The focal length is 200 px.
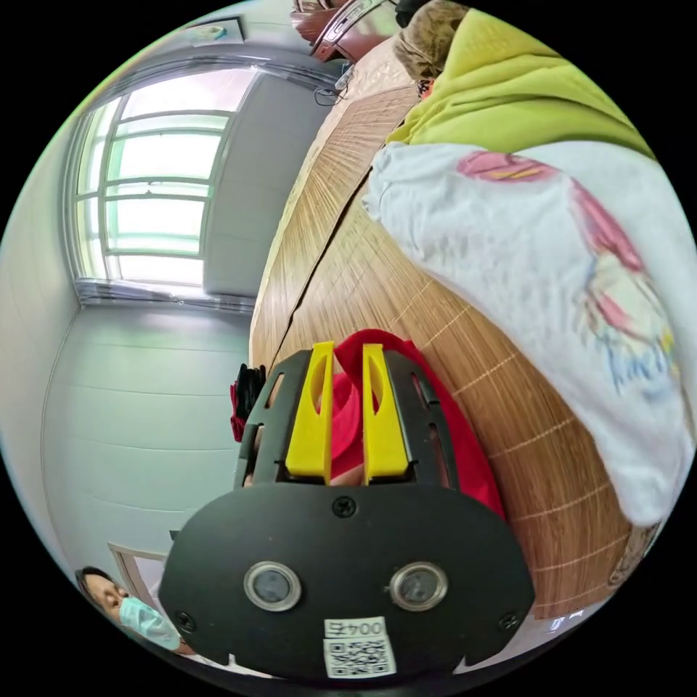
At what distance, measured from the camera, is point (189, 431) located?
1471 mm

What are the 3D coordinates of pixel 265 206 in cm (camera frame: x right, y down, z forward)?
(-79.0, -135.4, 148.6)

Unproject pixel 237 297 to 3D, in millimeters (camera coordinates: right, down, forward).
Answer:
(-1420, -705, 2262)

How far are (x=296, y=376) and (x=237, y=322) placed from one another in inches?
108.89

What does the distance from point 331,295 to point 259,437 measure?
14.82 inches

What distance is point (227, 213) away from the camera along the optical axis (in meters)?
1.421

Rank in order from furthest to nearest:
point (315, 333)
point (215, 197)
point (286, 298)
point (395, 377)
point (215, 197) > point (286, 298) > point (315, 333) > point (395, 377)

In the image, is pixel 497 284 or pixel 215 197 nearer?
pixel 497 284

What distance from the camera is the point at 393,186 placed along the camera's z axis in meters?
0.099

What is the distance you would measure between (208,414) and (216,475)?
23.75 inches

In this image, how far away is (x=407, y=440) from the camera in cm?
6.7

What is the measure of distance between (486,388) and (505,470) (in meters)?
0.075

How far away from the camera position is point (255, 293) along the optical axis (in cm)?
232.7

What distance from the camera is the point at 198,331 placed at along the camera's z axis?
204.9 cm

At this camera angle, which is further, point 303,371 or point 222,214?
point 222,214

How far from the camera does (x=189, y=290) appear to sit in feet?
6.449

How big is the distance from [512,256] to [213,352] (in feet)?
8.472

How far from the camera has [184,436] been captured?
1418 millimetres

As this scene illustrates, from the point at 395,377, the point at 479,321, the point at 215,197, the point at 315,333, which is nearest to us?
the point at 395,377

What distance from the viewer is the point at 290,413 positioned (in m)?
0.077

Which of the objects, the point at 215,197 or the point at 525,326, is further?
the point at 215,197

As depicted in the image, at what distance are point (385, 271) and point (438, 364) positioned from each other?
0.156 meters

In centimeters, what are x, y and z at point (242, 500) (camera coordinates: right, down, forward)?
(-3.1, 4.1, 4.3)
